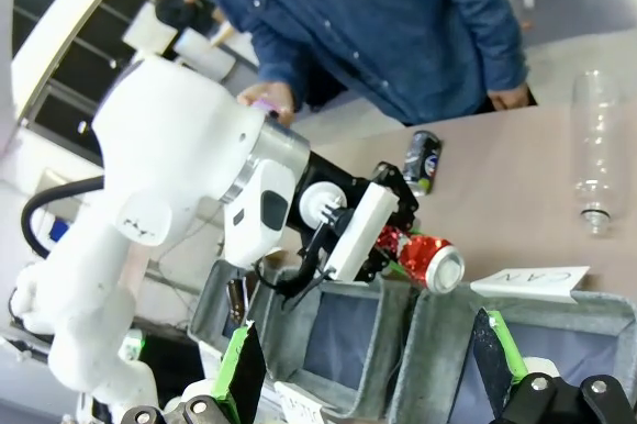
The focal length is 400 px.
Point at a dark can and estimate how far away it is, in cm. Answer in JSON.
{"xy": [425, 145], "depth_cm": 71.0}
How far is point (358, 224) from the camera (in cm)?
29.1
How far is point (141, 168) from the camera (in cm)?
29.5
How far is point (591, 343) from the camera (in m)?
0.419
